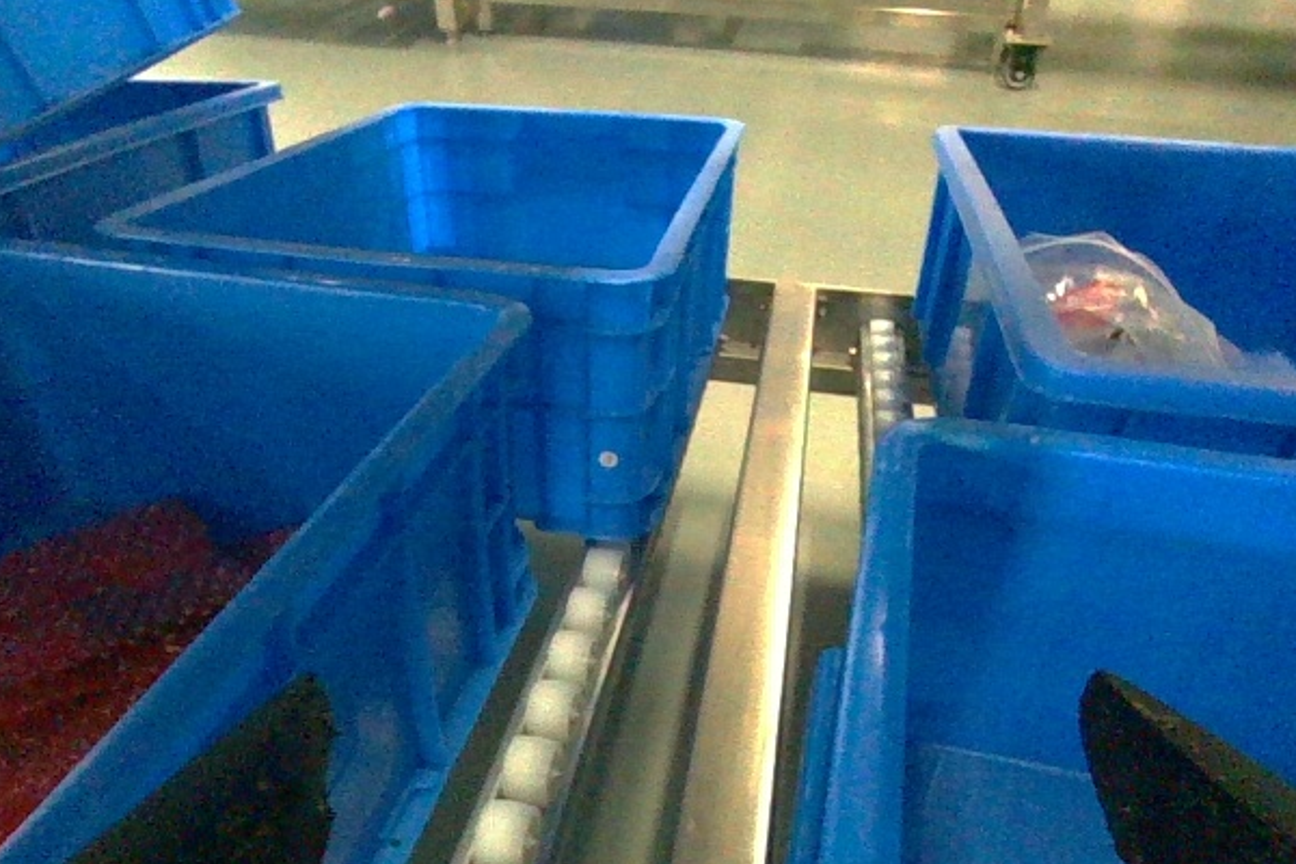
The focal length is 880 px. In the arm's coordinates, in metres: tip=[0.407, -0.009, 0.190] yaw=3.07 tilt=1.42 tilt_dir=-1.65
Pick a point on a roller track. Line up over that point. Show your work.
Roller track: pixel (534, 735)
Where the gripper would land: below the picture
Offset right in the picture ≈ -0.057 m
Offset up in the picture ≈ 0.197 m
Picture right, in the arm's axes = (cos(yaw), sin(yaw)) = (cos(3.07), sin(3.07)) = (-0.997, 0.072)
Picture up, in the arm's axes = (-sin(yaw), cos(yaw)) = (-0.072, -0.997)
Move = offset right · picture right + offset up · picture up = -0.057 · (-0.997, 0.072) + 0.197 · (-0.072, -0.997) = (0.043, -0.201) m
New position = tip + move = (0.407, -0.009) + (0.043, -0.201) = (0.450, -0.210) m
Distance to move = √(0.043² + (-0.201)²) = 0.206 m
Already lined up (within 0.02 m)? 0.206 ≥ 0.02, so no
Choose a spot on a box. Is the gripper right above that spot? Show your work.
Box: pixel (871, 690)
Where the gripper would land: below the picture
Offset right in the picture ≈ 0.050 m
Offset up in the picture ≈ 0.074 m
Picture right, in the arm's axes = (cos(yaw), sin(yaw)) = (cos(3.07), sin(3.07)) = (-0.997, 0.072)
Picture up, in the arm's axes = (-sin(yaw), cos(yaw)) = (-0.072, -0.997)
Move = offset right · picture right + offset up · picture up = 0.050 · (-0.997, 0.072) + 0.074 · (-0.072, -0.997) = (-0.055, -0.070) m
New position = tip + move = (0.407, -0.009) + (-0.055, -0.070) = (0.352, -0.079) m
Distance to move = √((-0.055)² + (-0.070)²) = 0.089 m
Lined up (within 0.02 m)? 0.089 ≥ 0.02, so no
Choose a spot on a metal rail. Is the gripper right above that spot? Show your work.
Metal rail: pixel (733, 690)
Where the gripper would land: below the picture
Offset right in the picture ≈ 0.038 m
Offset up in the picture ≈ 0.202 m
Picture right, in the arm's axes = (cos(yaw), sin(yaw)) = (cos(3.07), sin(3.07)) = (-0.997, 0.072)
Picture up, in the arm's axes = (-sin(yaw), cos(yaw)) = (-0.072, -0.997)
Move = offset right · picture right + offset up · picture up = 0.038 · (-0.997, 0.072) + 0.202 · (-0.072, -0.997) = (-0.052, -0.199) m
New position = tip + move = (0.407, -0.009) + (-0.052, -0.199) = (0.355, -0.208) m
Distance to move = √((-0.052)² + (-0.199)²) = 0.206 m
Lined up (within 0.02 m)? 0.206 ≥ 0.02, so no
